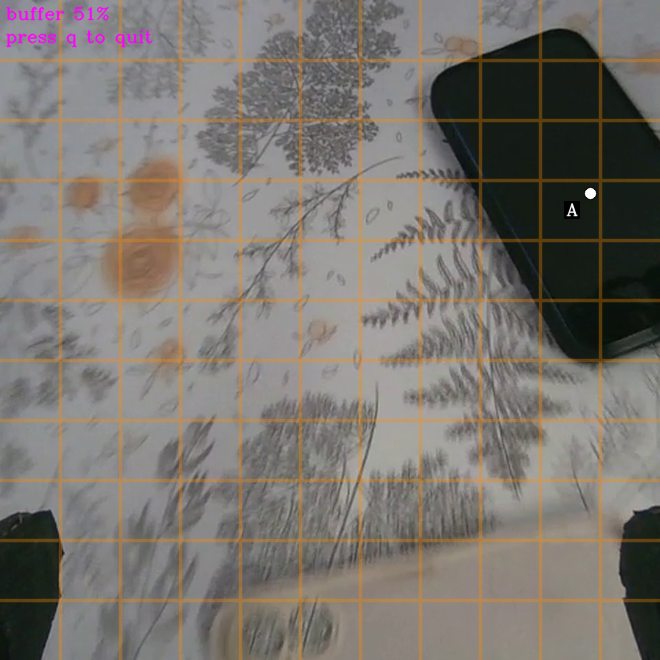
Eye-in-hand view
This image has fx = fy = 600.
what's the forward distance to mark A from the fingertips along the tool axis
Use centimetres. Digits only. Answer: 17
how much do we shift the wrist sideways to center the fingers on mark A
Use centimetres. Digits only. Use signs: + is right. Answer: 10
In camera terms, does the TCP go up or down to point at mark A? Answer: up
